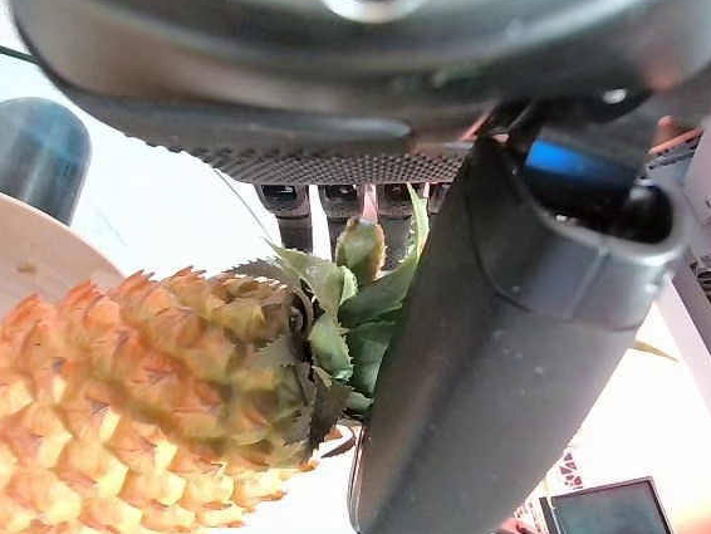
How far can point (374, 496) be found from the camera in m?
0.080

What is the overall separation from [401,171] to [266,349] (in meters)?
0.052

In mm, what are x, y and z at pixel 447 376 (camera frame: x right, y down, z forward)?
(15, 17, 59)

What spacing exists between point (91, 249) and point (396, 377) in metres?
0.178

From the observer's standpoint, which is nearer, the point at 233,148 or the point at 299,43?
the point at 299,43

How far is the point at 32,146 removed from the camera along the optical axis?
23.1 centimetres

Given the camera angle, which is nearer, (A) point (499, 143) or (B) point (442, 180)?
(A) point (499, 143)

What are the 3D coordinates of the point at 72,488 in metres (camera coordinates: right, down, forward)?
(-0.072, 0.056, 0.096)

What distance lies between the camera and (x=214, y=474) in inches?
3.87

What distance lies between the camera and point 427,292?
0.208 ft

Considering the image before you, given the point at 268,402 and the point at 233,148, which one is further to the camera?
the point at 268,402

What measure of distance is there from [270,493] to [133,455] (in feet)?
0.122

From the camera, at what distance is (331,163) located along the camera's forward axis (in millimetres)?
87

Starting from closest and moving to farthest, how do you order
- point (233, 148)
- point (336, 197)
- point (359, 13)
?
point (359, 13), point (233, 148), point (336, 197)

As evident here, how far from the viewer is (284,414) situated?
0.092m

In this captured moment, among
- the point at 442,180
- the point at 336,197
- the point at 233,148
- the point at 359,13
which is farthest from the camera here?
the point at 336,197

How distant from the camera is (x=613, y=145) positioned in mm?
51

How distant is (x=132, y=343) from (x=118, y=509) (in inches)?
1.73

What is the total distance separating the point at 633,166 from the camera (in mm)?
52

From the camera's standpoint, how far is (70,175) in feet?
0.816

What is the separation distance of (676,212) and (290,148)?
2.27 inches

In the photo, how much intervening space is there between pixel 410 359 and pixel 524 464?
27mm

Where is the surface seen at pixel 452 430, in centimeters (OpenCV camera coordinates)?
(1.7, 2.8, 6.3)
